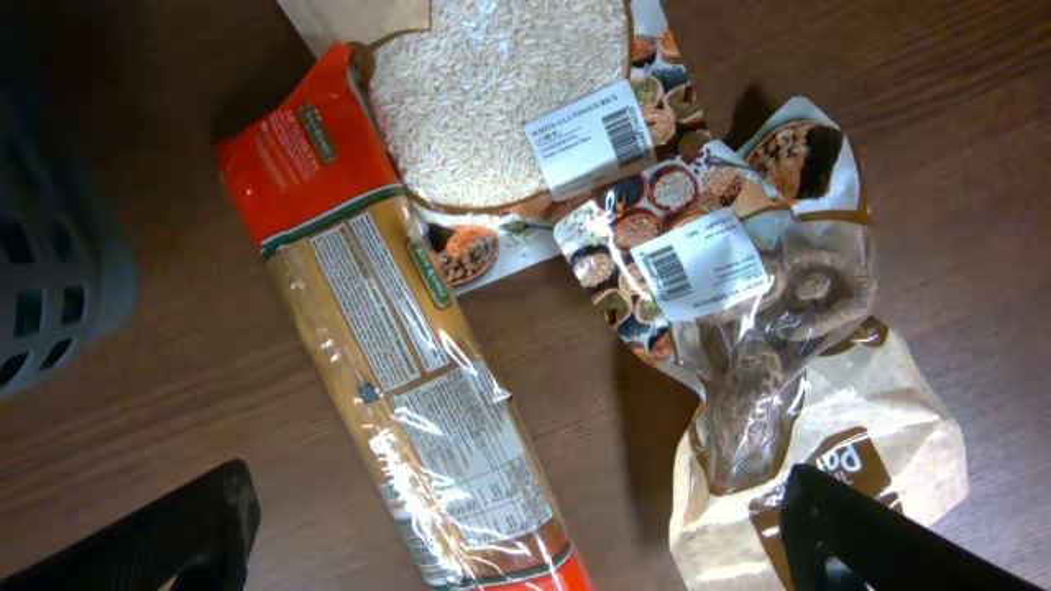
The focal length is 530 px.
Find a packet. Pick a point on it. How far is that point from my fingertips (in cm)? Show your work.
Where the fingertips would meet: at (519, 489), depth ≈ 9.5 cm
Packet: at (417, 394), depth ≈ 23.5 cm
Ahead = object depth − fingertip depth = 23.5 − 9.5 = 14.0 cm
Right of the fingertips ≈ -4.5 cm
Down from the fingertips ≈ 1.0 cm
Distance = √(ahead² + right² + down²) = √(14.0² + (-4.5)² + 1.0²) = 14.7 cm
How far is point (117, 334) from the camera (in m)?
0.284
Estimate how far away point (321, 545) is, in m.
0.294
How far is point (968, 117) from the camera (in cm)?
25.7
